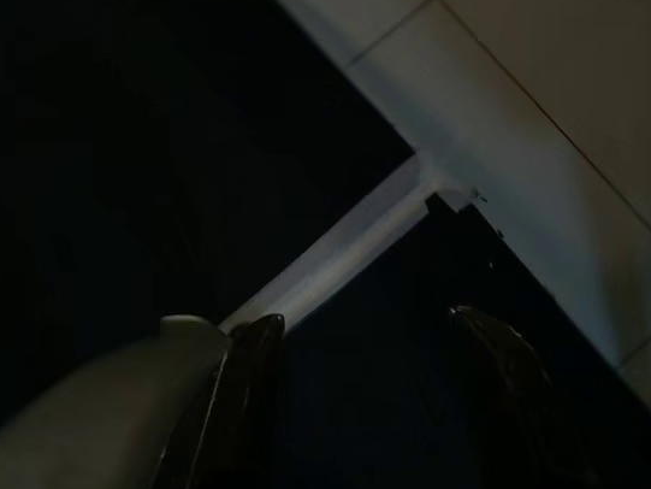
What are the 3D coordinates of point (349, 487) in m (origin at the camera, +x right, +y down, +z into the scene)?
(0.021, 0.209, 0.418)

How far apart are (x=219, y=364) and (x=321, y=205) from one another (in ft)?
1.165

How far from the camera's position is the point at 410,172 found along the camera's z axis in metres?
0.451

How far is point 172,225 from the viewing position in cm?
41.8

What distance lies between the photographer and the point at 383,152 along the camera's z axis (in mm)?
449

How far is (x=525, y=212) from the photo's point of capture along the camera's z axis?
0.468m

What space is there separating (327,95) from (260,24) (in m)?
0.087

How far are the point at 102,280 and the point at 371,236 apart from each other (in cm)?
23.3

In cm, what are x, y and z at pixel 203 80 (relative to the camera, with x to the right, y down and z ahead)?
(-10.7, -14.4, 42.8)

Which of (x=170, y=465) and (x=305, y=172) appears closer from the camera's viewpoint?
(x=170, y=465)

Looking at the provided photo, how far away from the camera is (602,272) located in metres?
0.479

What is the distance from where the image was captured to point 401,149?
17.79 inches

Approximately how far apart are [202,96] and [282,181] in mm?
101

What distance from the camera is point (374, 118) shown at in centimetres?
45.0

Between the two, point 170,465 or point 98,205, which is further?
point 98,205

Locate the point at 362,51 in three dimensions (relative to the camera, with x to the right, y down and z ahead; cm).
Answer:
(3.5, -18.0, 45.5)

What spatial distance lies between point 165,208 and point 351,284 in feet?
0.574

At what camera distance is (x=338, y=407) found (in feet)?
1.390

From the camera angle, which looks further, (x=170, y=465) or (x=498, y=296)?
(x=498, y=296)

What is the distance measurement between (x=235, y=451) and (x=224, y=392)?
0.011m

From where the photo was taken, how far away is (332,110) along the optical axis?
444mm
